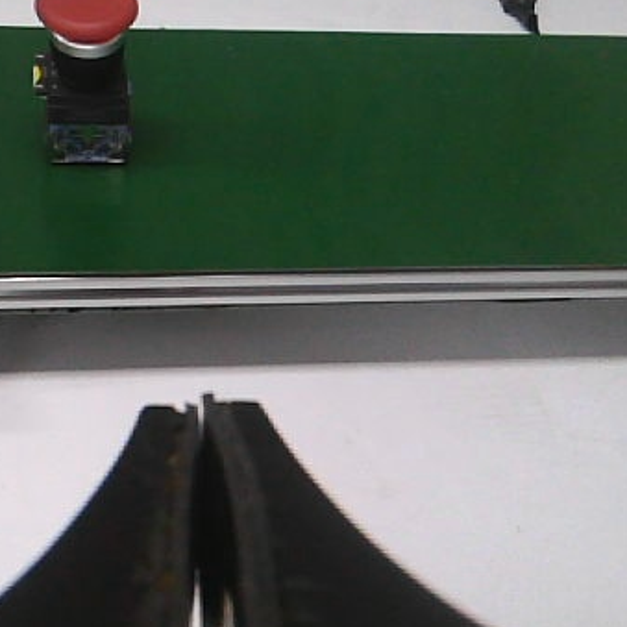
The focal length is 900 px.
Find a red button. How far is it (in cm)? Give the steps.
Location: (89, 8)
Opposite edges: (36, 7), (137, 7)
Apparent size = 137 - 36 = 101 px
Physical size: about 3.7 cm
Depth = focal length * physical size / apparent size = 900 * 3.7 / 101 = 33.0 cm
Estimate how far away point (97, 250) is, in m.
0.359
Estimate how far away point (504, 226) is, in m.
0.386
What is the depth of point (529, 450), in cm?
40.2
